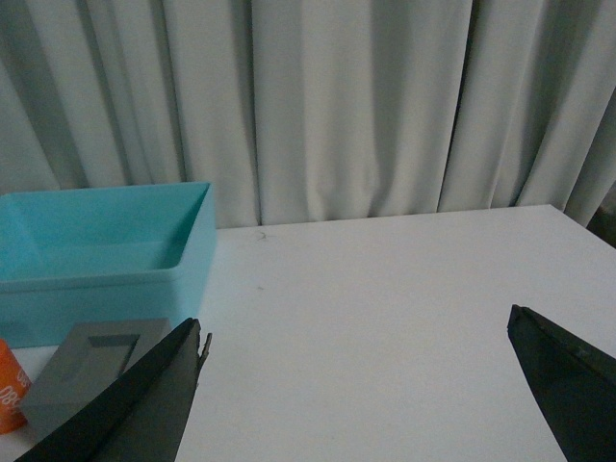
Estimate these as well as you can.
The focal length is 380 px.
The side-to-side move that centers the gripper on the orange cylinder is 28.3 cm to the left.
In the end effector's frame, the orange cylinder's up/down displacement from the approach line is 22.7 cm down.
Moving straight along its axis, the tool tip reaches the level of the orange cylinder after 16.5 cm.
